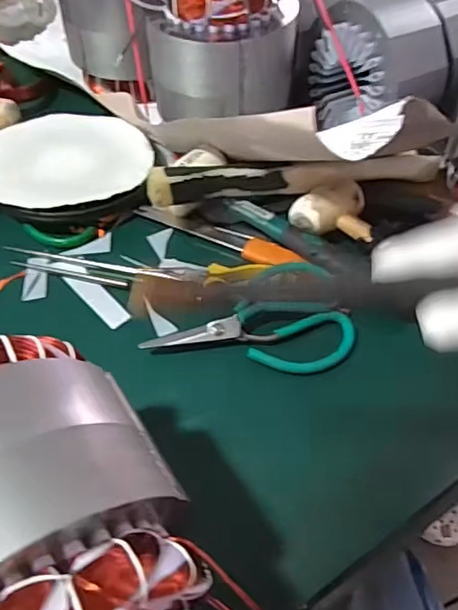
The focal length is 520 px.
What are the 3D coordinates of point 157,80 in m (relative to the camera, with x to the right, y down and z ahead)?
(-0.080, -0.248, 0.627)

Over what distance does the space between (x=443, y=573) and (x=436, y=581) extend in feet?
0.075

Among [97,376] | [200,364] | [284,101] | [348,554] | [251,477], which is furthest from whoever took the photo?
[284,101]

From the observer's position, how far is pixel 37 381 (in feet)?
0.974

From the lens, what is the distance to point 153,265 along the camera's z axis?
54.9cm

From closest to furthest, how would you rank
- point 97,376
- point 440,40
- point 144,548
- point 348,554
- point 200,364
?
1. point 144,548
2. point 97,376
3. point 348,554
4. point 200,364
5. point 440,40

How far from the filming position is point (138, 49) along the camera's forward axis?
644 millimetres

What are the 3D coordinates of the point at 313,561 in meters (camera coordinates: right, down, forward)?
(0.060, 0.183, 0.350)

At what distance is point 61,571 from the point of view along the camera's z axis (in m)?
0.235

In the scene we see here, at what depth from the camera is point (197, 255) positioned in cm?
55.1

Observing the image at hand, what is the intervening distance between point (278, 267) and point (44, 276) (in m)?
0.239

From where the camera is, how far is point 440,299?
0.852 feet

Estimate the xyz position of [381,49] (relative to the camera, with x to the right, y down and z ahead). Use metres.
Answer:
(0.153, -0.251, 0.563)

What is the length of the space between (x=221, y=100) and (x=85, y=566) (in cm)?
50.4

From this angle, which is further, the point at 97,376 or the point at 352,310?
the point at 352,310

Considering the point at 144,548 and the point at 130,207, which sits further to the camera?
the point at 130,207

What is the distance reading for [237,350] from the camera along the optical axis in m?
0.463

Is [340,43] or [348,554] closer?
[348,554]

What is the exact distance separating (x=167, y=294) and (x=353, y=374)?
0.192 meters

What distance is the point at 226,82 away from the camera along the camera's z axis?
0.582 m

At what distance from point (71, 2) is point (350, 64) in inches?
13.47

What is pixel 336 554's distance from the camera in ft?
1.171

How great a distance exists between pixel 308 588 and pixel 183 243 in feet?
1.184
